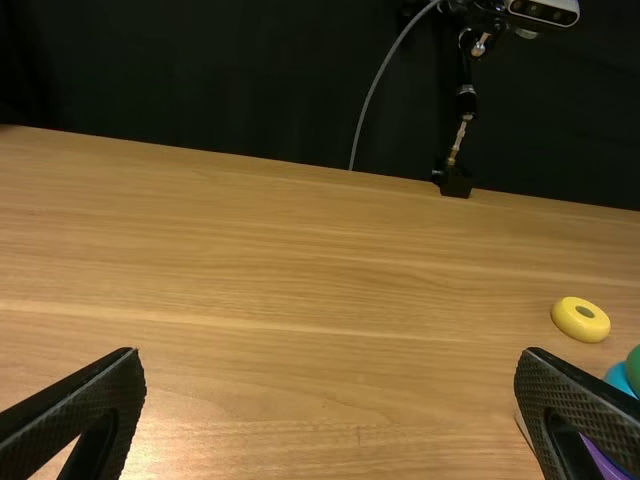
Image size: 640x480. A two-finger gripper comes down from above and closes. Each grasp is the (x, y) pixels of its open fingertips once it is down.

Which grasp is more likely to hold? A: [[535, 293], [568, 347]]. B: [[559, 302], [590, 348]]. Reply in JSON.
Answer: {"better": "B", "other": "slips"}

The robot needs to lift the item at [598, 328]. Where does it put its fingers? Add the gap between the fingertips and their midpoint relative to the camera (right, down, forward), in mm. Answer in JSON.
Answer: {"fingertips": [[540, 303], [616, 347]], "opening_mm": 71, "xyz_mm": [244, 83, 373]}

